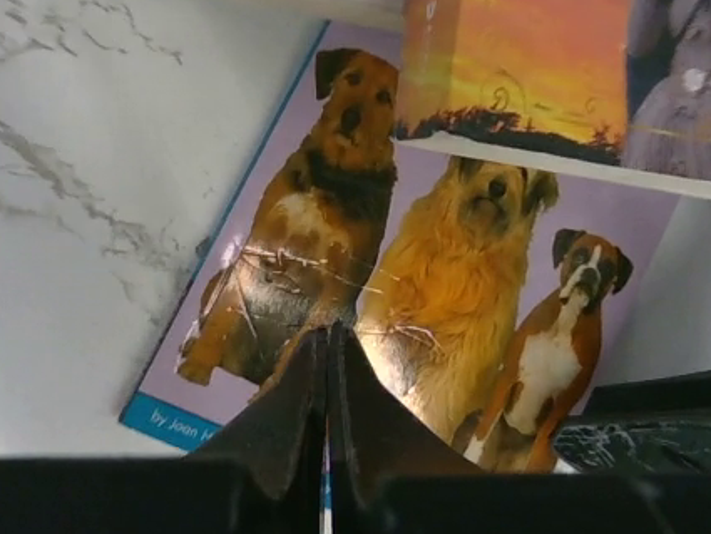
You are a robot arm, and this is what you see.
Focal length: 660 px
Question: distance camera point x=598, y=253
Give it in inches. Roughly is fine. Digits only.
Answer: 10

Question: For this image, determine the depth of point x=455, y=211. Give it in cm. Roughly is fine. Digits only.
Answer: 23

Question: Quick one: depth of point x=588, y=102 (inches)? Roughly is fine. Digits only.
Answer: 6

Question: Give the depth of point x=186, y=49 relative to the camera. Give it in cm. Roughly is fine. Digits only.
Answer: 20

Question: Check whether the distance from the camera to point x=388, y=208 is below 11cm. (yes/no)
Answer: No.

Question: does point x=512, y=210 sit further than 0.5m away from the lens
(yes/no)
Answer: No.

